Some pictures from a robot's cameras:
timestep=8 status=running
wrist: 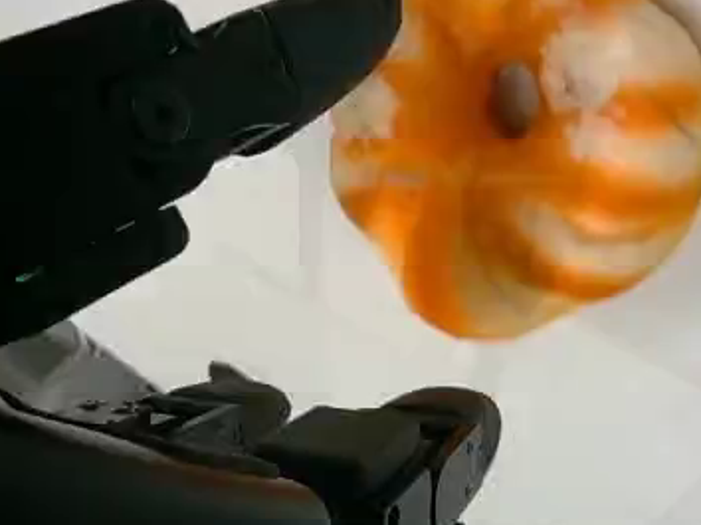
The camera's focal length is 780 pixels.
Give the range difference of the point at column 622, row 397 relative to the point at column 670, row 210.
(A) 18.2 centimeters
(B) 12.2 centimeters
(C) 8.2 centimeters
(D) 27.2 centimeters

C

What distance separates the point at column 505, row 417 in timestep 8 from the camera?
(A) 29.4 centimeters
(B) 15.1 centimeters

A

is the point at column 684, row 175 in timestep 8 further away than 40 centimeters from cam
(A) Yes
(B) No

B

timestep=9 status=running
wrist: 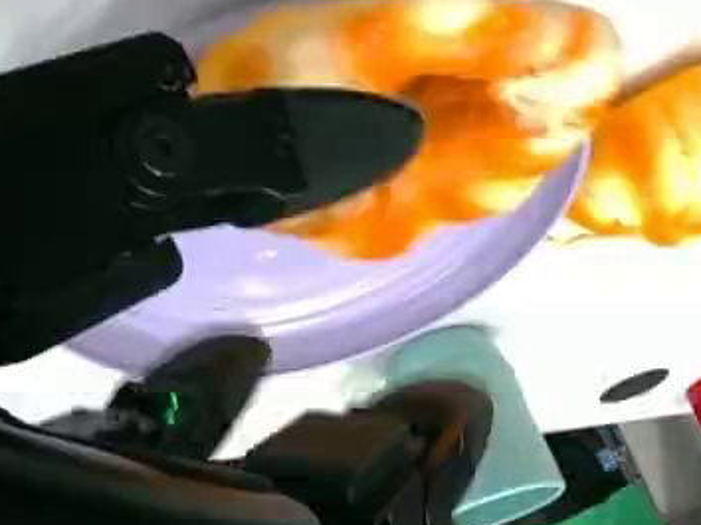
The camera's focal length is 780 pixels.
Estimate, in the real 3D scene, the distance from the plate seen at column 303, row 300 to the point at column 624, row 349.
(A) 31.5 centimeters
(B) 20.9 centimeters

A

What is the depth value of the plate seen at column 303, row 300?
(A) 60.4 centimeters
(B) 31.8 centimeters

B

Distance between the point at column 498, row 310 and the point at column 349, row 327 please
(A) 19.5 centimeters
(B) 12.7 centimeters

B

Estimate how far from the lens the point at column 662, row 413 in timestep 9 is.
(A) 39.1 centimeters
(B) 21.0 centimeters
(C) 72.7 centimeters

C

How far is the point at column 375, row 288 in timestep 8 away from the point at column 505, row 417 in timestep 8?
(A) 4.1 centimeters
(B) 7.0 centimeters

B

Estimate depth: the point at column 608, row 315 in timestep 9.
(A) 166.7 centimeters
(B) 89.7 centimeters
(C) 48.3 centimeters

C

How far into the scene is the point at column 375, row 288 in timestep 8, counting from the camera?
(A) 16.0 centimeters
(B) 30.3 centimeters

B

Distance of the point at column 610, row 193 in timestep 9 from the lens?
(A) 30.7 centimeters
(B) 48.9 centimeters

A

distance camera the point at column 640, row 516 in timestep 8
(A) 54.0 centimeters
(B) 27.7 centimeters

B

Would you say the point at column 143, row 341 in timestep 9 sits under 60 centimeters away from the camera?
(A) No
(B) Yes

B

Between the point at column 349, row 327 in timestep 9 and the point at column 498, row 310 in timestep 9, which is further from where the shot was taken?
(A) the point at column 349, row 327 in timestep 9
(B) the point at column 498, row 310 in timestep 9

B

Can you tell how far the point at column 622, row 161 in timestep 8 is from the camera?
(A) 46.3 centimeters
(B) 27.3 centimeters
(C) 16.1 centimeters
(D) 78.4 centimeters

C

